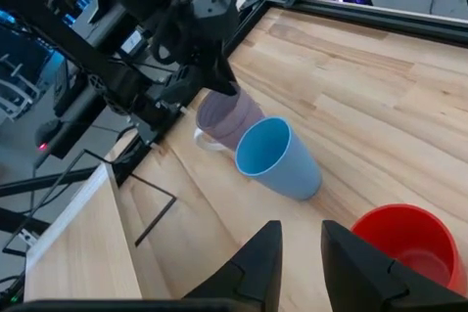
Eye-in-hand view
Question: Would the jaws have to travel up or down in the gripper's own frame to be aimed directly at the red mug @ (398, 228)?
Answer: Down

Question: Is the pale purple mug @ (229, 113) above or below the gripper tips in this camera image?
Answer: Above

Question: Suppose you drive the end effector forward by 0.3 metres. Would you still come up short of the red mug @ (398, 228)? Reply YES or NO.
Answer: NO

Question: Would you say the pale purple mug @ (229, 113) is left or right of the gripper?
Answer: Left

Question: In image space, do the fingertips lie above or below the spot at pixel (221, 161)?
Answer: Below

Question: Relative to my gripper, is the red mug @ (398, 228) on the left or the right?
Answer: Right

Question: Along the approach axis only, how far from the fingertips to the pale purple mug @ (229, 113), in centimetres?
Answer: Roughly 34.5 centimetres

